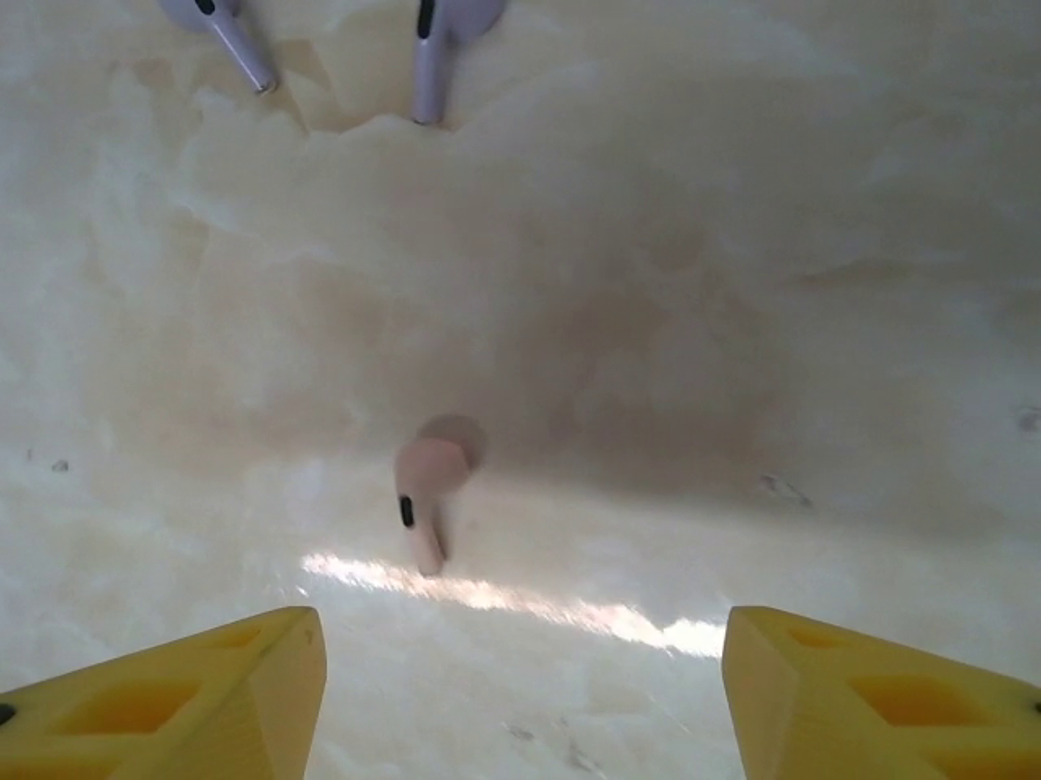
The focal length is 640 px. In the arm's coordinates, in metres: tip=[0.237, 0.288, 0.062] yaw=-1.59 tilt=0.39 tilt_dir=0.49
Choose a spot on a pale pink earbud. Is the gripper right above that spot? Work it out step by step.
Pale pink earbud: at (431, 470)
Where the gripper would land: (568, 525)
Gap right in the image: about -0.031 m
Gap up in the image: about 0.012 m
Image right, in the arm's axes = (cos(yaw), sin(yaw)) = (cos(-1.59), sin(-1.59)) = (-0.019, -1.000)
Image up, in the arm's axes = (-sin(yaw), cos(yaw)) = (1.000, -0.019)
Move = gap right * image right + gap up * image up = -0.031 * (-0.019, -1.000) + 0.012 * (1.000, -0.019) = (0.013, 0.031) m
New position = tip + move = (0.237, 0.288) + (0.013, 0.031) = (0.250, 0.319) m
Distance to move = sqrt(0.013^2 + 0.031^2) = 0.034 m
Lined up (within 0.02 m)? 0.034 >= 0.02, so no
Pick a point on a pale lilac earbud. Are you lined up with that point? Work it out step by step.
Pale lilac earbud: at (236, 39)
Where the gripper would land: (568, 525)
Gap right in the image: about -0.072 m
Gap up in the image: about 0.108 m
Image right, in the arm's axes = (cos(yaw), sin(yaw)) = (cos(-1.59), sin(-1.59)) = (-0.019, -1.000)
Image up, in the arm's axes = (-sin(yaw), cos(yaw)) = (1.000, -0.019)
Move = gap right * image right + gap up * image up = -0.072 * (-0.019, -1.000) + 0.108 * (1.000, -0.019) = (0.109, 0.070) m
New position = tip + move = (0.237, 0.288) + (0.109, 0.070) = (0.346, 0.358) m
Distance to move = sqrt(0.109^2 + 0.070^2) = 0.130 m
Lined up (within 0.02 m)? 0.130 >= 0.02, so no
